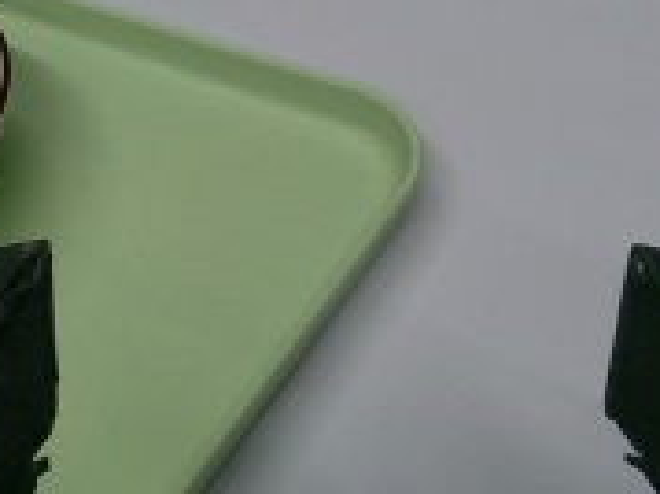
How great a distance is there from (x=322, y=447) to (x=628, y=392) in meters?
0.10

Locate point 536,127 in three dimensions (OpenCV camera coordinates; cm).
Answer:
(6.2, -3.7, 24.9)

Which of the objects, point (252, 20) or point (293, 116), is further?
point (252, 20)

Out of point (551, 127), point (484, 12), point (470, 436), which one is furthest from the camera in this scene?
point (484, 12)

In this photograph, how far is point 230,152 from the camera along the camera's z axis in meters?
0.24

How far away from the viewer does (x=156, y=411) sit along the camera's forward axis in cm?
18.7

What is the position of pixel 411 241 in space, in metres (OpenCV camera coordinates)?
(0.022, -0.002, 0.223)

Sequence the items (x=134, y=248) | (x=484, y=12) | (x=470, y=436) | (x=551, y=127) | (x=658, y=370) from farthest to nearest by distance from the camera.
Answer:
(x=484, y=12), (x=551, y=127), (x=134, y=248), (x=470, y=436), (x=658, y=370)

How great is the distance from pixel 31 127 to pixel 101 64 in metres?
0.04

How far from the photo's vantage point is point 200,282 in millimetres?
212

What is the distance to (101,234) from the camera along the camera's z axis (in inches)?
8.84

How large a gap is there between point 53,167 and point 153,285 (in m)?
0.06

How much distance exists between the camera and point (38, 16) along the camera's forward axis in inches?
11.61

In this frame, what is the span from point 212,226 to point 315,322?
4.7cm

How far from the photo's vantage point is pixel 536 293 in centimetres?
20.9

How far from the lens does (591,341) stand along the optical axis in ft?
0.65

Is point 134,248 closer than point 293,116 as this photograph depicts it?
Yes

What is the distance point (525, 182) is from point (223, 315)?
0.10m

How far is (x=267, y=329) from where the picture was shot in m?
0.20

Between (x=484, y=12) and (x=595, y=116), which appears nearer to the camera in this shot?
(x=595, y=116)

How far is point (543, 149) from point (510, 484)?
0.351 feet

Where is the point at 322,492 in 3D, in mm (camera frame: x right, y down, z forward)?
(-2, 53, 177)

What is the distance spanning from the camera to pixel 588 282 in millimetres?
211
